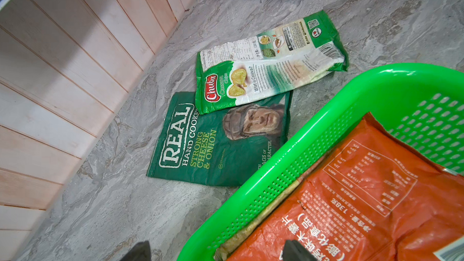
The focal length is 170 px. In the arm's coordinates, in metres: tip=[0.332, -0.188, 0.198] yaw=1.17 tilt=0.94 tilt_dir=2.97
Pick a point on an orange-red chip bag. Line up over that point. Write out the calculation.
Orange-red chip bag: pixel (375, 213)
Spot straight below the gripper: (249, 239)
Offset right in the image ≈ 0.137 m
Offset up in the image ≈ 0.025 m
Image right, in the arm's axes = (cos(yaw), sin(yaw)) = (cos(1.17), sin(1.17)) = (0.390, 0.921)
Image up, in the arm's axes = (-sin(yaw), cos(yaw)) = (-0.921, 0.390)
Move = offset right · image right + offset up · image up = 0.137 · (0.390, 0.921) + 0.025 · (-0.921, 0.390) = (0.030, 0.136) m
New position = tip + move = (0.332, -0.188) + (0.030, 0.136) = (0.362, -0.052) m
Distance to move = √(0.030² + 0.136²) = 0.139 m
Lined up before moving (within 0.02 m)? 0.139 ≥ 0.02, so no
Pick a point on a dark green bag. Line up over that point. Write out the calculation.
Dark green bag: pixel (213, 148)
Spot straight below the gripper: (249, 239)
Offset right in the image ≈ -0.061 m
Offset up in the image ≈ 0.140 m
Image right, in the arm's axes = (cos(yaw), sin(yaw)) = (cos(1.17), sin(1.17)) = (0.390, 0.921)
Image up, in the arm's axes = (-sin(yaw), cos(yaw)) = (-0.921, 0.390)
Move = offset right · image right + offset up · image up = -0.061 · (0.390, 0.921) + 0.140 · (-0.921, 0.390) = (-0.153, -0.002) m
New position = tip + move = (0.332, -0.188) + (-0.153, -0.002) = (0.179, -0.190) m
Distance to move = √((-0.153)² + (-0.002)²) = 0.153 m
Lined up before moving (within 0.02 m)? 0.153 ≥ 0.02, so no
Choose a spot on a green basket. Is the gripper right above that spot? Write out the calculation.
Green basket: pixel (414, 95)
Spot straight below the gripper: (249, 239)
Offset right in the image ≈ 0.201 m
Offset up in the image ≈ 0.140 m
Image right, in the arm's axes = (cos(yaw), sin(yaw)) = (cos(1.17), sin(1.17)) = (0.390, 0.921)
Image up, in the arm's axes = (-sin(yaw), cos(yaw)) = (-0.921, 0.390)
Move = offset right · image right + offset up · image up = 0.201 · (0.390, 0.921) + 0.140 · (-0.921, 0.390) = (-0.051, 0.240) m
New position = tip + move = (0.332, -0.188) + (-0.051, 0.240) = (0.281, 0.052) m
Distance to move = √((-0.051)² + 0.240²) = 0.245 m
Lined up (within 0.02 m)? 0.245 ≥ 0.02, so no
